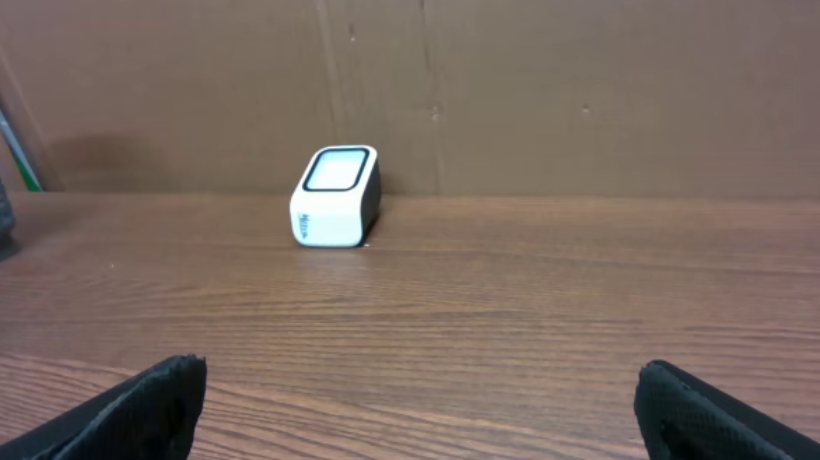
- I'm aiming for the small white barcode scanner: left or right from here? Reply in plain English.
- From what I can see, left.
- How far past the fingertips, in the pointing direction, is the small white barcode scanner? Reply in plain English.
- Approx. 40.0 centimeters.
